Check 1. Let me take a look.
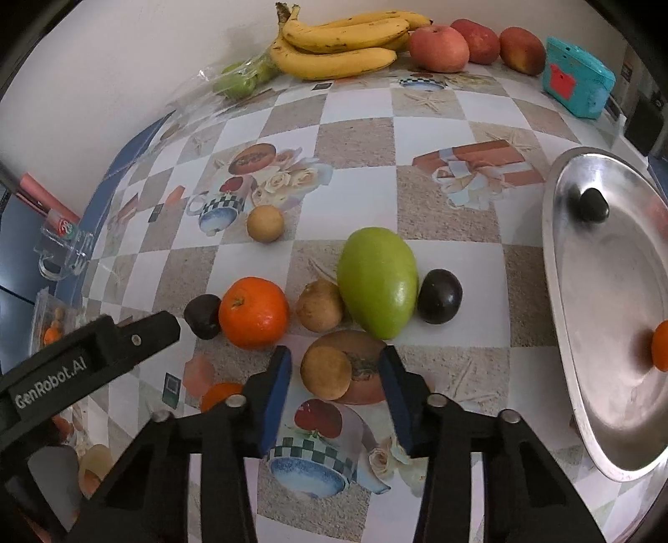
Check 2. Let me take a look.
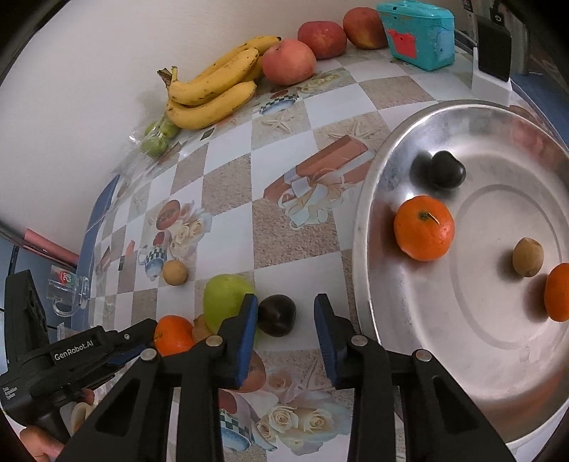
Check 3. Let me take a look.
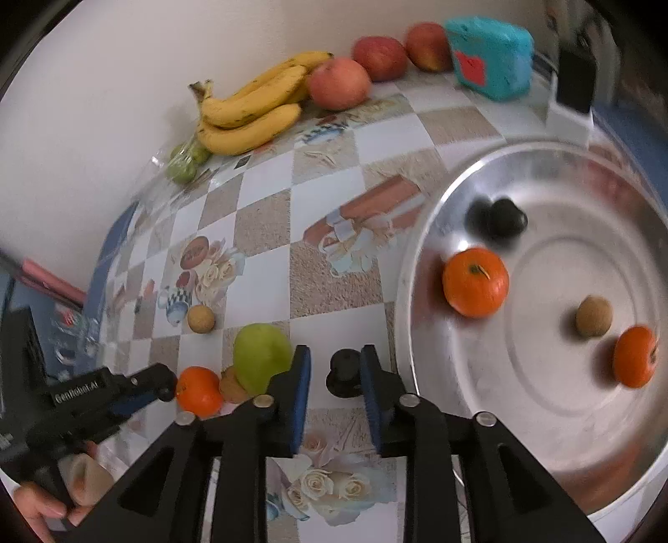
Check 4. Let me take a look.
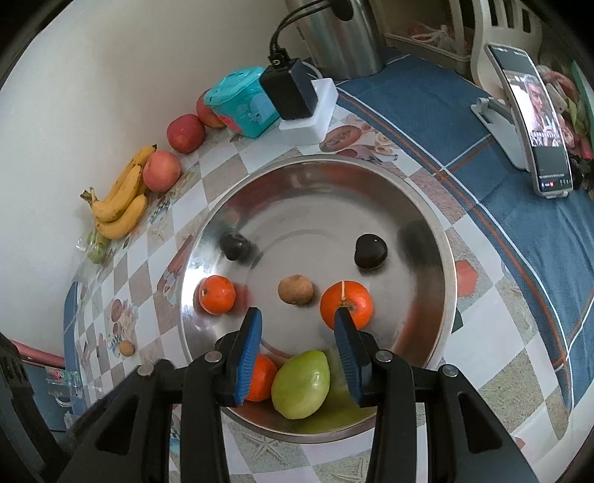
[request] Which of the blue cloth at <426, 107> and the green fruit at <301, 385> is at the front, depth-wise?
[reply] The green fruit
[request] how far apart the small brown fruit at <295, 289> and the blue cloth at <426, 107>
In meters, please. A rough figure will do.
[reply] Approx. 0.27 meters
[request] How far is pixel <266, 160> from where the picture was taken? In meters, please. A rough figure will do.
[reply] Approx. 0.27 meters
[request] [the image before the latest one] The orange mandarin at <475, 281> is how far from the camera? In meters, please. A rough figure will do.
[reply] Approx. 0.11 meters
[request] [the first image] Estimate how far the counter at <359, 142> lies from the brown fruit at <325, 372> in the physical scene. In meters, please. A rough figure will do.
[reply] Approx. 0.17 meters
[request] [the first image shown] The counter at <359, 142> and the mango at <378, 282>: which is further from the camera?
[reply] The counter
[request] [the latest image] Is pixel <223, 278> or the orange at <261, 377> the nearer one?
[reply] The orange at <261, 377>
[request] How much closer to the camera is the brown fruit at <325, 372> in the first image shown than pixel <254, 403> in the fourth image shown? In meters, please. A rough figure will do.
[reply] 0.04 meters
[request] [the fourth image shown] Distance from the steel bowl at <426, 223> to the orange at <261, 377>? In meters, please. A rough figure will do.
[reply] Approx. 0.16 meters
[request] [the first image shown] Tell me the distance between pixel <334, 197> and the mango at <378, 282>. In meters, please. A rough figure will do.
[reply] Approx. 0.09 meters
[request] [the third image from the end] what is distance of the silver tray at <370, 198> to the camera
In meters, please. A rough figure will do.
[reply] Approx. 0.11 meters
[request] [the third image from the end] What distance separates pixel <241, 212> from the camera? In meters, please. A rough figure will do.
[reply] Approx. 0.19 meters
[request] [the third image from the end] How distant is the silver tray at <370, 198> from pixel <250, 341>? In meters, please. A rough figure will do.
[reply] Approx. 0.09 meters
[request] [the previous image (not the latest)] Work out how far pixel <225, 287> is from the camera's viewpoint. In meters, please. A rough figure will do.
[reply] Approx. 0.22 meters
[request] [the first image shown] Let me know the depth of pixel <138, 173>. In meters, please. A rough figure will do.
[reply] Approx. 0.29 meters
